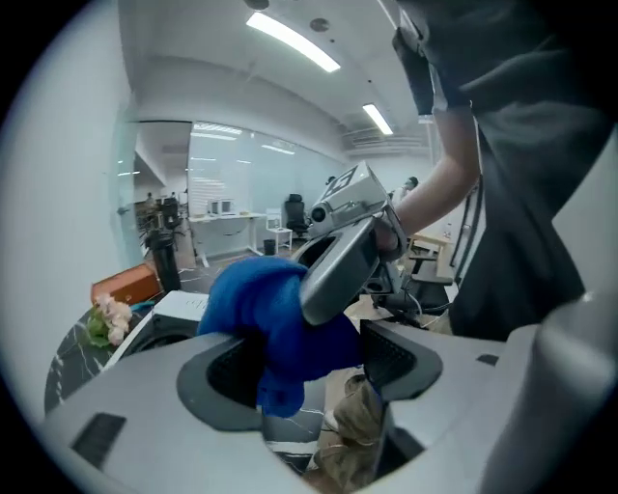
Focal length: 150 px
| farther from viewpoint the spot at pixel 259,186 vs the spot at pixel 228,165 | spot at pixel 259,186 |
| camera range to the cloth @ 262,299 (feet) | 0.3 |
